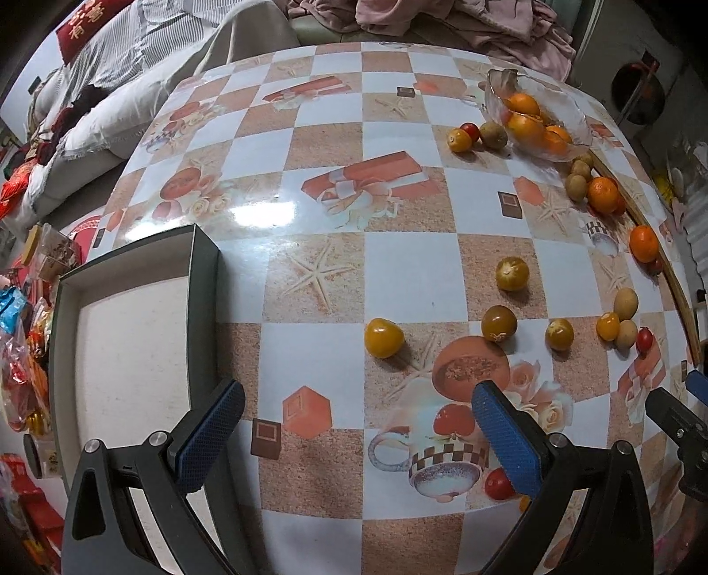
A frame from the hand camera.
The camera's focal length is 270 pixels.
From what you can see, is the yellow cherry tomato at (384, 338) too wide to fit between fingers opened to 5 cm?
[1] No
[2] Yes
1
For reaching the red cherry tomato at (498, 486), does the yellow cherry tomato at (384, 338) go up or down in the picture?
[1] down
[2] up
1
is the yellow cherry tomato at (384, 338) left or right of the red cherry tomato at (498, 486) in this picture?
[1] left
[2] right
1
